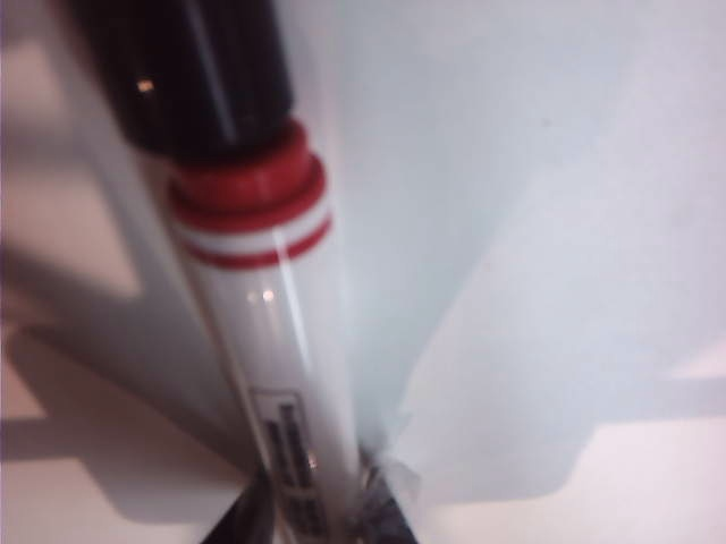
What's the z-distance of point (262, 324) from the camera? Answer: Looking through the camera, point (262, 324) is about 61 millimetres away.
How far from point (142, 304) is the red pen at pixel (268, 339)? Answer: The estimated distance from point (142, 304) to the red pen at pixel (268, 339) is 23 millimetres.
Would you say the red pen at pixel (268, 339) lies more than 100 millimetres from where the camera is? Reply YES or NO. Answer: NO.
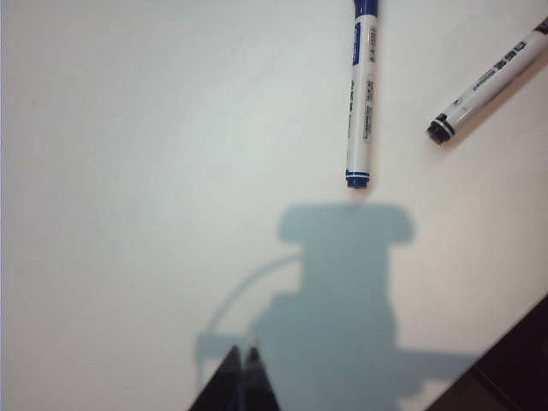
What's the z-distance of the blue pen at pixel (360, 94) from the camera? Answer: Looking through the camera, the blue pen at pixel (360, 94) is about 253 millimetres away.
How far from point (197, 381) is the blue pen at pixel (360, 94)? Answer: The estimated distance from point (197, 381) to the blue pen at pixel (360, 94) is 231 millimetres.
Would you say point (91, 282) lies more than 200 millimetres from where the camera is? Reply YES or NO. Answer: YES.
